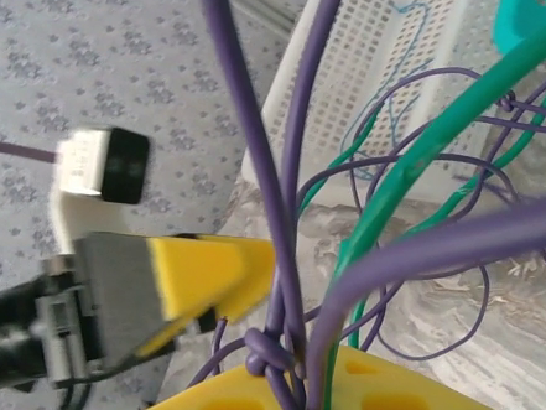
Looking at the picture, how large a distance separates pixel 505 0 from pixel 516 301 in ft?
0.63

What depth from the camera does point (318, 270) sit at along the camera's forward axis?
52.1 cm

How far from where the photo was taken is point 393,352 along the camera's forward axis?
390 mm

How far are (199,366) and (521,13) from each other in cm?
58.9

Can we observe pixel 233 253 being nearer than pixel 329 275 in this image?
Yes

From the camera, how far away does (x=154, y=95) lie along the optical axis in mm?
822

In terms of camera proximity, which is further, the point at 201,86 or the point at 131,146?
the point at 201,86

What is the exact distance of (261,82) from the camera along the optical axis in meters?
0.92

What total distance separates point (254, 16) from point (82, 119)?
1.215ft

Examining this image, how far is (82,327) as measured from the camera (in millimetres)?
221

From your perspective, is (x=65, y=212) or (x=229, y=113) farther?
(x=229, y=113)

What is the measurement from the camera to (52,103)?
75.0cm

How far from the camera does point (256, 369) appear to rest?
7.7 centimetres

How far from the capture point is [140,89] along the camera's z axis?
81.3 cm

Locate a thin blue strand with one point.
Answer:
(421, 14)

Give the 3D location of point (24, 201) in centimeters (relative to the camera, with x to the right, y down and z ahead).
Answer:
(-36.4, -0.6, 73.3)

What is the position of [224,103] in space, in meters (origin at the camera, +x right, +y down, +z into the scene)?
(-0.087, -0.185, 0.883)

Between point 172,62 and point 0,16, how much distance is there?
0.26 metres
